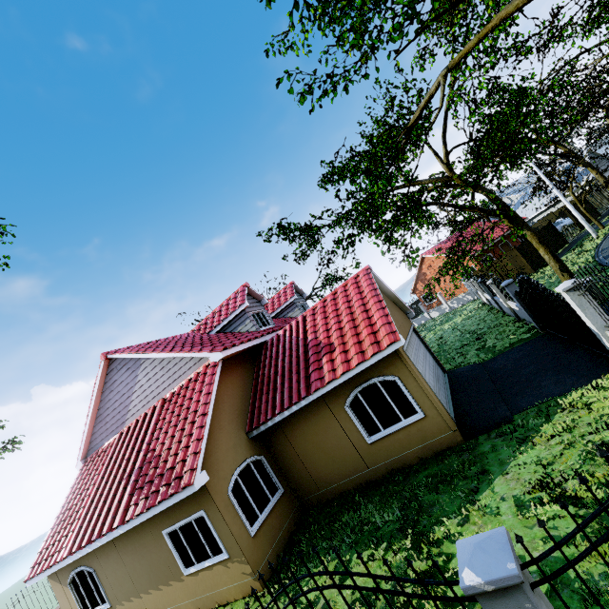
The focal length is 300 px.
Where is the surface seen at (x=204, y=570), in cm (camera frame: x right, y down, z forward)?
(-287, 762, 872)

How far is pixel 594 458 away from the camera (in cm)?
554

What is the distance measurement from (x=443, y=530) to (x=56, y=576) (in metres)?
14.8

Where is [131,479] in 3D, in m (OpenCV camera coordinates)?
(-5.82, 5.89, 10.27)

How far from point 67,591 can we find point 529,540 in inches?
627

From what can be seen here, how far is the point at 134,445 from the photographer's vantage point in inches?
472

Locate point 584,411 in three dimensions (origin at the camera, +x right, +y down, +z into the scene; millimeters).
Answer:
(6119, 2337, 6648)

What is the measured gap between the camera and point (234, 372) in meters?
12.1

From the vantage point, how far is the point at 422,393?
28.9 feet

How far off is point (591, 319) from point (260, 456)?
33.4ft

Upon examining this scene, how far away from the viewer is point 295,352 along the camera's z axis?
1159 cm

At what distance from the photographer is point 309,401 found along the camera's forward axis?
380 inches

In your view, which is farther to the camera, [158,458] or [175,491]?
[158,458]

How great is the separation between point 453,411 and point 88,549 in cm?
1265

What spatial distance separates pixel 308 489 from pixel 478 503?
601 centimetres

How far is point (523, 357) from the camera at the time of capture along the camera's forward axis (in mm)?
11242

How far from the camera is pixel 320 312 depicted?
39.9 feet

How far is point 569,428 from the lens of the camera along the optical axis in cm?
648

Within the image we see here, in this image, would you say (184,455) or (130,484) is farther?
(130,484)

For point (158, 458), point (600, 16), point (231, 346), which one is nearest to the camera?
point (158, 458)

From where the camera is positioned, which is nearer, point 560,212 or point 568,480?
point 568,480

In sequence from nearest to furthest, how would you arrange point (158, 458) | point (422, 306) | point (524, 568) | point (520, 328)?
point (524, 568)
point (158, 458)
point (520, 328)
point (422, 306)

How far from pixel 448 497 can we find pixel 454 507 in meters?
0.41
